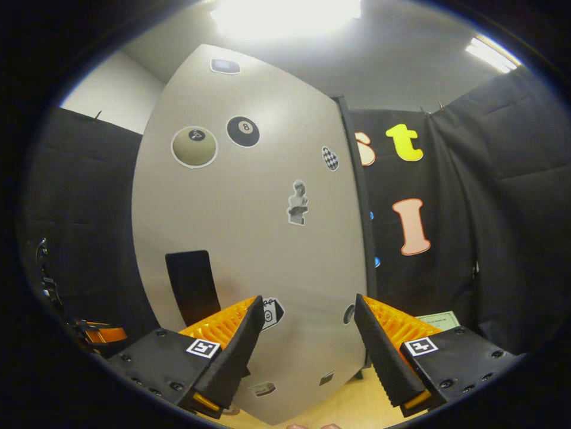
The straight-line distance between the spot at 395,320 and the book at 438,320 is 669 millimetres.
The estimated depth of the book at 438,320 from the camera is 410 millimetres.
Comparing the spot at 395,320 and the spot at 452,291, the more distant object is the spot at 452,291.
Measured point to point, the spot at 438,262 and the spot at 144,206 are 1064 millimetres apart.
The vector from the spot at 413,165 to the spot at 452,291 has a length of 789 millimetres.
